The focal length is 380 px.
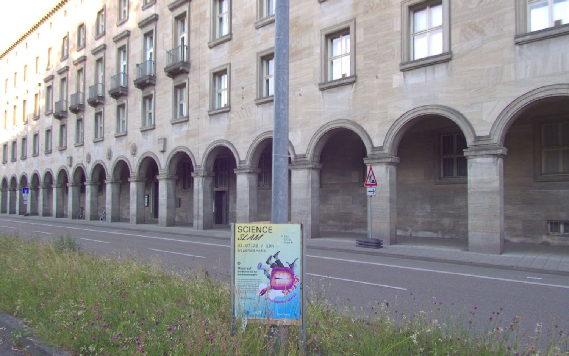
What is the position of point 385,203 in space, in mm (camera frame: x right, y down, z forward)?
(3840, 951, 14736)

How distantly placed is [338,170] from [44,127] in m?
32.9

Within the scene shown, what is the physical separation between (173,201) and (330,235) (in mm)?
10931

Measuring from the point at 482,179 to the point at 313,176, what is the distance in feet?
22.0

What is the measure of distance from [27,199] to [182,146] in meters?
26.7

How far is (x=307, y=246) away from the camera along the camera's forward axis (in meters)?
14.8

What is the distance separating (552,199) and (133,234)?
19.5 m

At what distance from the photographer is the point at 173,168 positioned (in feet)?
78.8

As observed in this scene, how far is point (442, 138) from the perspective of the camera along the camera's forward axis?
17.3m

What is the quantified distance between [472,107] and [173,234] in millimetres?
15081

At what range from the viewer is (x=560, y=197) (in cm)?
1436

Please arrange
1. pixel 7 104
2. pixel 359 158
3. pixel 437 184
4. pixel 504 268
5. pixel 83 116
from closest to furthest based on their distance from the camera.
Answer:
pixel 504 268, pixel 437 184, pixel 359 158, pixel 83 116, pixel 7 104

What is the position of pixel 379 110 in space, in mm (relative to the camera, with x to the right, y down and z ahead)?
(3678, -2537, 15090)

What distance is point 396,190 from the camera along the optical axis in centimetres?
1504

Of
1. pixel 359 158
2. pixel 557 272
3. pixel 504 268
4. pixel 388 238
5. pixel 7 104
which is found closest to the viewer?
pixel 557 272

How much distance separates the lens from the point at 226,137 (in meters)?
20.4

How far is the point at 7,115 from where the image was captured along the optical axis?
46.4 m

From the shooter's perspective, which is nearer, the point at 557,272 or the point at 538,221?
the point at 557,272

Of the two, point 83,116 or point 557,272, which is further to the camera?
point 83,116

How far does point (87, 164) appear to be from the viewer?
30802 mm

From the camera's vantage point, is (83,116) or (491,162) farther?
(83,116)

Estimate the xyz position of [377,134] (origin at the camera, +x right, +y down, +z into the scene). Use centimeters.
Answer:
(361, -165, 1508)

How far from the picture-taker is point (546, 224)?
14558 mm
